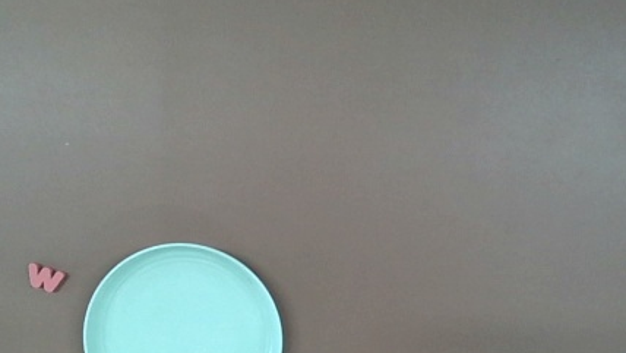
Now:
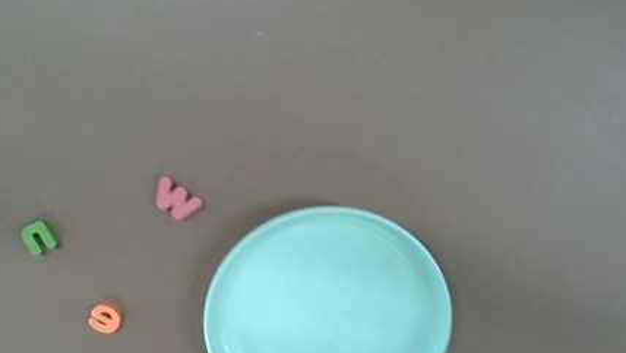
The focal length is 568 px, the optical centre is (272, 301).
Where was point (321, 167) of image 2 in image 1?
[141, 222]
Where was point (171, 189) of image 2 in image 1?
[39, 271]
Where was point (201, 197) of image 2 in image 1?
[62, 270]
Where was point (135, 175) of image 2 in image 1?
[11, 268]
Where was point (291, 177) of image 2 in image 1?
[123, 236]
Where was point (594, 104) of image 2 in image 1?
[321, 117]
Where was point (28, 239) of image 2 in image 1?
out of view
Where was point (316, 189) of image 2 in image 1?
[144, 239]
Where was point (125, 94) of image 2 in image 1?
out of view
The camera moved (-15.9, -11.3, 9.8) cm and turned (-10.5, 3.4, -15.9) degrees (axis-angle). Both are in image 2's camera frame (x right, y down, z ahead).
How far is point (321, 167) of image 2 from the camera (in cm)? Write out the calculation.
In image 1: (141, 222)
Lens distortion: small
With the camera's turn undone = (141, 222) rotated by (10.5, -3.4, 15.9) degrees = (141, 70)
Parallax in x = 141 - 321 = -180 px
Pixels from centre = 141 - 272 = -131 px
Depth = (focal length × move right - pixels from centre × move ahead) / parallax = (568 × (-15.9) - (-131) × 9.8) / (-180) = (-9031.2 - (-1283.8)) / (-180) = -7747.4 / (-180) = 43.0 cm
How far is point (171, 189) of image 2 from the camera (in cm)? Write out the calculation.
In image 1: (39, 271)
Lens distortion: small
With the camera's turn undone = (39, 271) rotated by (10.5, -3.4, 15.9) degrees = (22, 91)
Parallax in x = 22 - 171 = -149 px
Pixels from centre = 22 - 272 = -250 px
Depth = (focal length × move right - pixels from centre × move ahead) / parallax = (568 × (-15.9) - (-250) × 9.8) / (-149) = (-9031.2 - (-2450)) / (-149) = -6581.2 / (-149) = 44.2 cm
